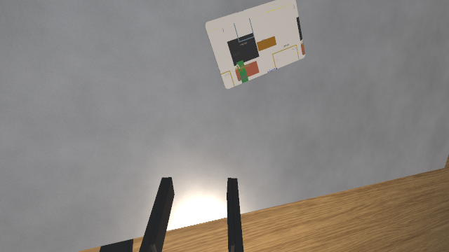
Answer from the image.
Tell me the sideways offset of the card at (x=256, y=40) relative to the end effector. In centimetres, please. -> Right by 4.2 cm
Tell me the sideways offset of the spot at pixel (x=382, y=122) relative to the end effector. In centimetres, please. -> Right by 21.6 cm
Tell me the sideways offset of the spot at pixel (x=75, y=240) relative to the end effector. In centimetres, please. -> Left by 10.3 cm
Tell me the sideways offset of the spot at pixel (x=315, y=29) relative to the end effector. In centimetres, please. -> Right by 10.1 cm
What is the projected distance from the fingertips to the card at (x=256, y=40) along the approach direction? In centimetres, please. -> 10.7 cm
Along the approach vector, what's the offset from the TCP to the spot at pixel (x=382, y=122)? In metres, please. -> 0.137 m
